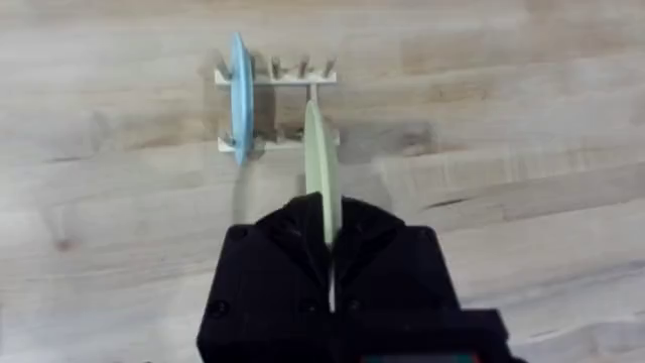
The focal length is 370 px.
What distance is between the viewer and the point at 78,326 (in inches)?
14.53

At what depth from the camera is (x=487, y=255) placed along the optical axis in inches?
16.96

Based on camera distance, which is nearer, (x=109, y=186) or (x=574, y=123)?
(x=109, y=186)

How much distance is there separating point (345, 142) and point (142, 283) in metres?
0.258

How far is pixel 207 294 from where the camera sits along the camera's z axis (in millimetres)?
387

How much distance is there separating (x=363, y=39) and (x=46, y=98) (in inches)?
13.04

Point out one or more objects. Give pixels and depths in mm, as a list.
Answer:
- dish rack (273, 105): 397 mm

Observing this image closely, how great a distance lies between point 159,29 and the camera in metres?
0.382

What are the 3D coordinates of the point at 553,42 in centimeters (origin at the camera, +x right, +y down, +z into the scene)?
(27.5, -16.1, 44.5)

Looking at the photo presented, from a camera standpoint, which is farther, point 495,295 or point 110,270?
point 495,295

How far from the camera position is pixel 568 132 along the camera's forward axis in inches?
17.60

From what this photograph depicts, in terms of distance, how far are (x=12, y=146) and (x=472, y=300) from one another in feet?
1.681

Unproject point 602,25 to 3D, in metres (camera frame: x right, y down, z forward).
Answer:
(0.340, -0.186, 0.455)

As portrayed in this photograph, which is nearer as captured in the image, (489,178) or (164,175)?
(164,175)

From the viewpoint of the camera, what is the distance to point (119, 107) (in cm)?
37.6

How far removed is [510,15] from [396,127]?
0.196m

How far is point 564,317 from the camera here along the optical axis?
444 mm

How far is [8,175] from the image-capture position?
0.361 meters
